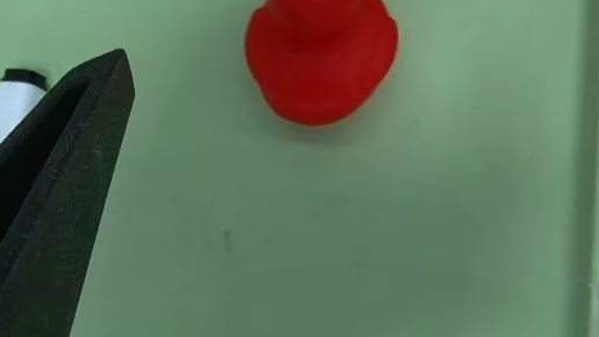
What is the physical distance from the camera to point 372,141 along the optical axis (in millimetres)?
233

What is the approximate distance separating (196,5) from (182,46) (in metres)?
0.01

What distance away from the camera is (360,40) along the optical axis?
0.21 meters

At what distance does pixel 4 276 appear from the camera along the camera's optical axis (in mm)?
79

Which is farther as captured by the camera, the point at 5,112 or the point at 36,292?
the point at 5,112

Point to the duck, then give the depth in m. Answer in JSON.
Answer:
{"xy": [320, 36], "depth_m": 0.209}

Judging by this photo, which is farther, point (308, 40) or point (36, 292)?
point (308, 40)

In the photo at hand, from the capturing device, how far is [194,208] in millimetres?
240

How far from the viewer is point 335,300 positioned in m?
0.23

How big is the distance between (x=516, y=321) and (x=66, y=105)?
15.2 centimetres

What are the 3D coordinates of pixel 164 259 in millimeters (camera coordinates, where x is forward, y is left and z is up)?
(238, 41, -28)

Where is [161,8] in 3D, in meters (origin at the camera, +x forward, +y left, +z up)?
(0.258, 0.047, 0.055)

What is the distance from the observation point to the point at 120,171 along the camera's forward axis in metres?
0.25

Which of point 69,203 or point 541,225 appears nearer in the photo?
point 69,203

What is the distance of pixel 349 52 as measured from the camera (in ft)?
0.70

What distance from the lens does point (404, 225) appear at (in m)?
0.23

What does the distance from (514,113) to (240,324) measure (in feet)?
0.34
